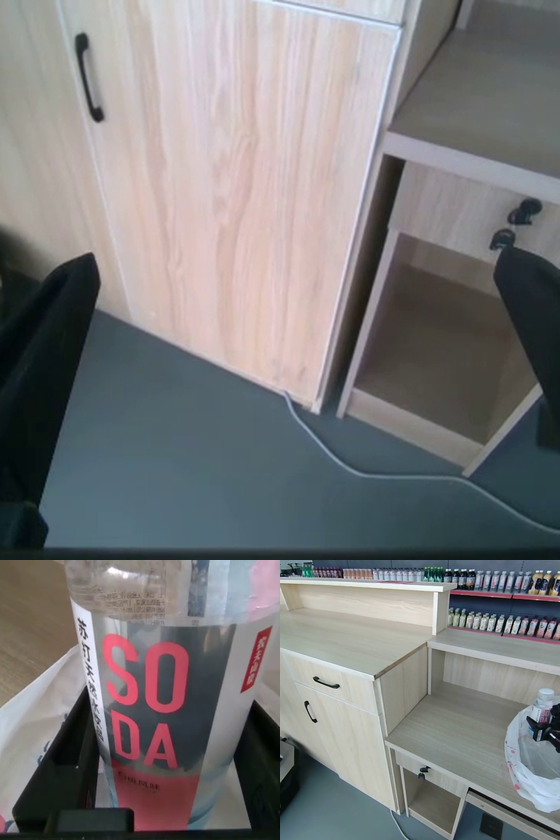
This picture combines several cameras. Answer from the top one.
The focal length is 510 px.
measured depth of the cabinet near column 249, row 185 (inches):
28.5
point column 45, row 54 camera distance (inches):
28.1
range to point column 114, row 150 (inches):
31.0
